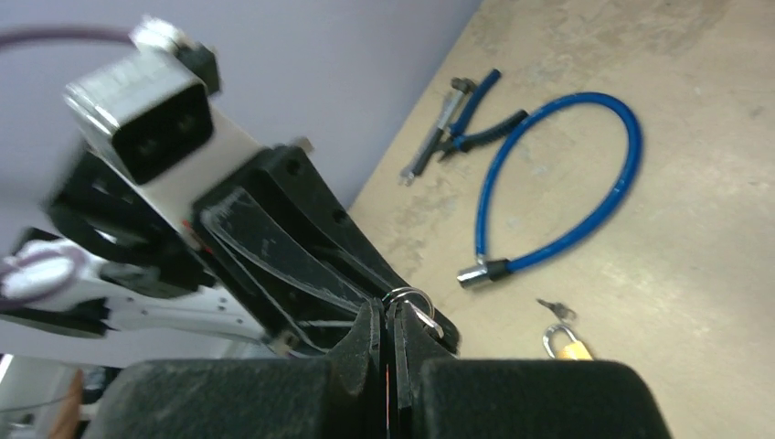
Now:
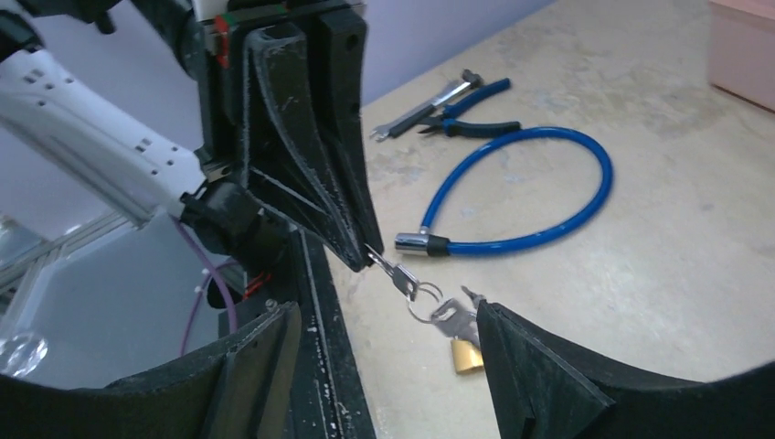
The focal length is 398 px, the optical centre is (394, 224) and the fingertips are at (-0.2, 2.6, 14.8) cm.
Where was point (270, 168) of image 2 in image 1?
[311, 314]
